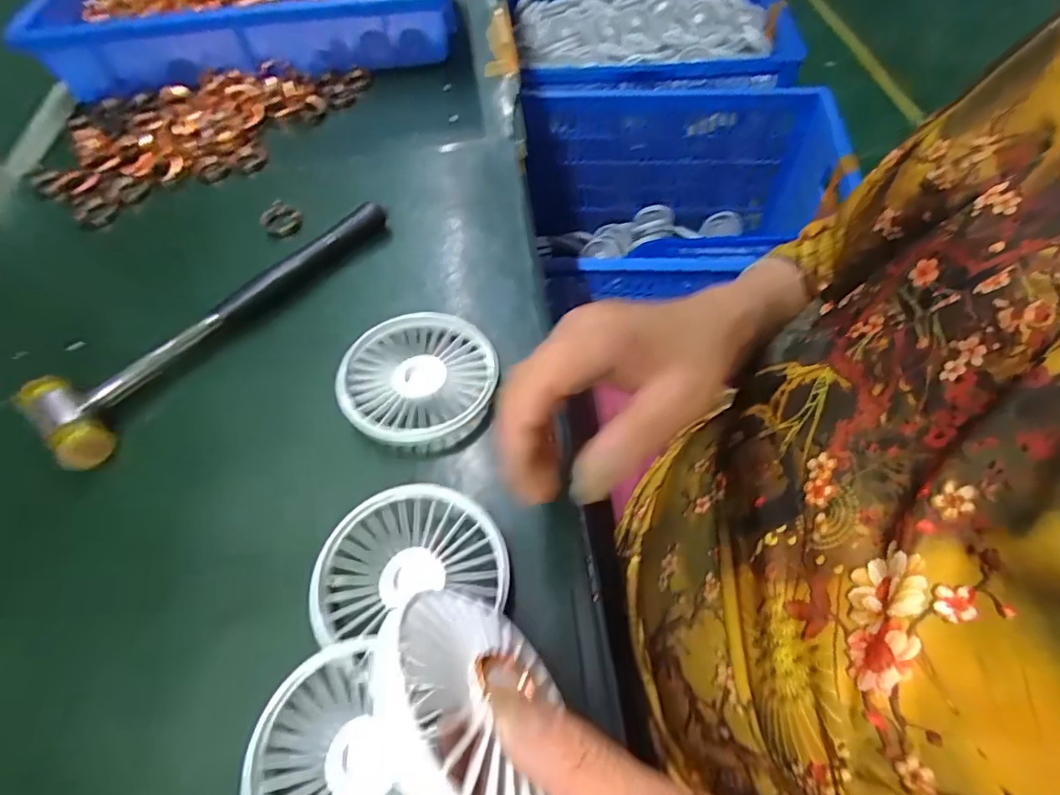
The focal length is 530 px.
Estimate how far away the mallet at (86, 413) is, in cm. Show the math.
Opposite edges: (21, 414), (388, 220)
Real size: about 26.8 cm
Size in pixels = sqrt((388 - 21)^2 + (414 - 220)^2) = 415 px
Distance = focal length * real size / size in pixels = 530 * 26.8 / 415 = 34.2 cm
